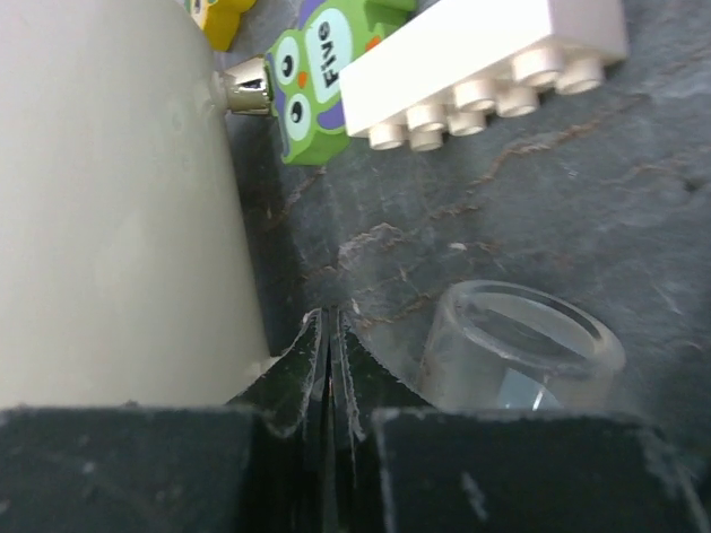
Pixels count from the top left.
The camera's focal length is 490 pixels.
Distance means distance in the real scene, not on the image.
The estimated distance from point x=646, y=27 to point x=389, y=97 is 2.3in.
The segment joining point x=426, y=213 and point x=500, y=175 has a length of 1.2in.
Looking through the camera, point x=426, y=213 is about 6.4in away.
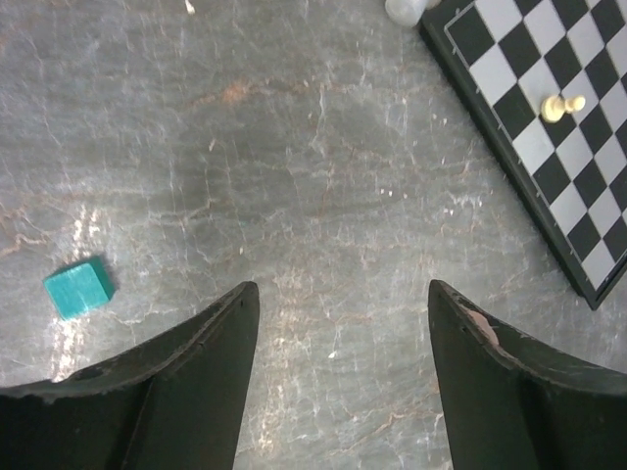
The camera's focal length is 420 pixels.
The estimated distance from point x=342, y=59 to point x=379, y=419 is 11.1in.
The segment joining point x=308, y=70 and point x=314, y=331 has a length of 7.4in.
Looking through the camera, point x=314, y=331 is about 12.4in away.
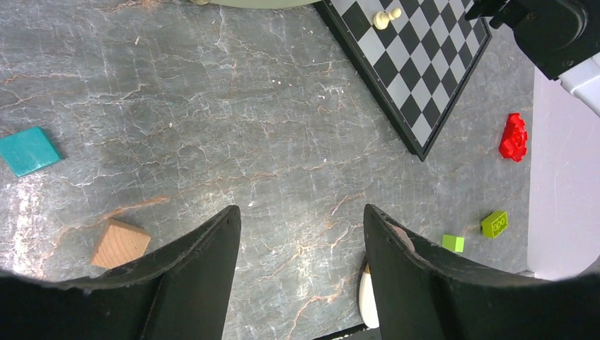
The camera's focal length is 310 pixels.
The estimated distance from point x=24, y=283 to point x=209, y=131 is 10.2in.
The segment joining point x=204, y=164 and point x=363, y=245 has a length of 9.2in.
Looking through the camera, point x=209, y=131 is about 11.2in away.
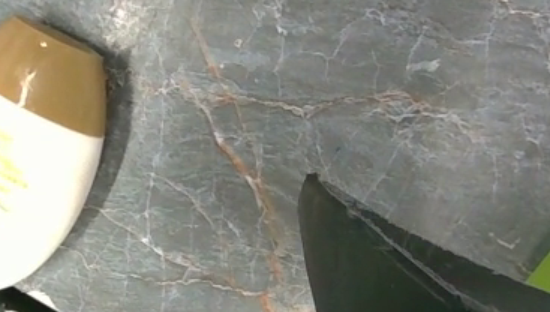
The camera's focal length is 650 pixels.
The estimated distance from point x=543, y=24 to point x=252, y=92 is 3.4in.
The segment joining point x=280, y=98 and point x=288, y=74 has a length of 0.3in.
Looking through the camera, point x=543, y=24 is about 8.1in away.
